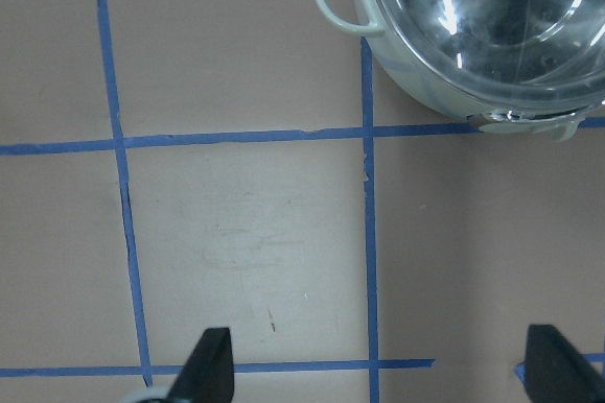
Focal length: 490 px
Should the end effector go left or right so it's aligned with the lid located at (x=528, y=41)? The lid located at (x=528, y=41)? right.
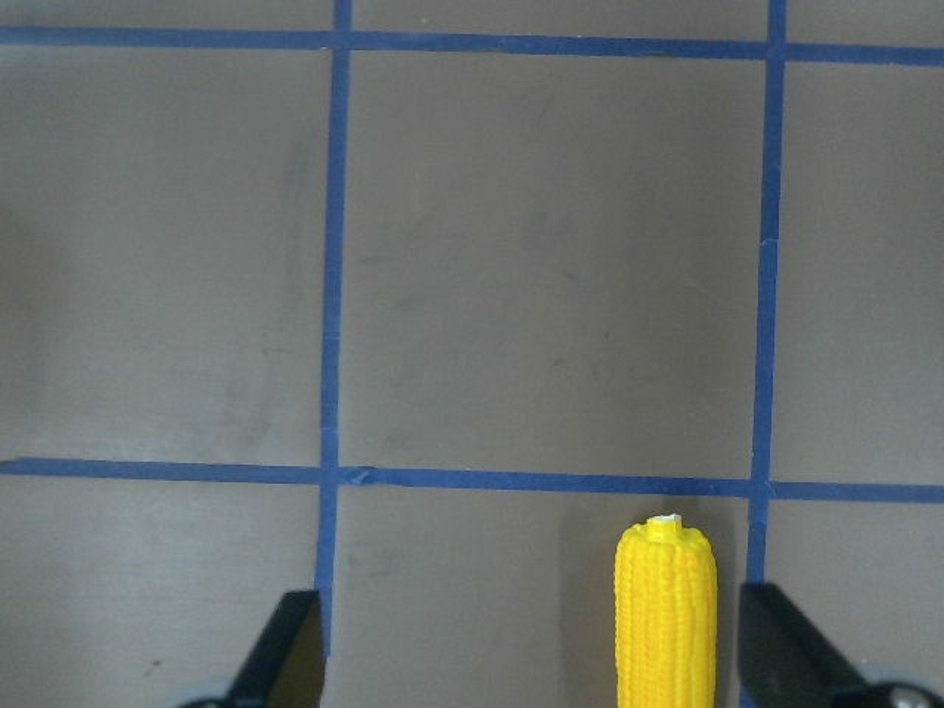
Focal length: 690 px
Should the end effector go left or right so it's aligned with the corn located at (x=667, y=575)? The corn located at (x=667, y=575)? right.
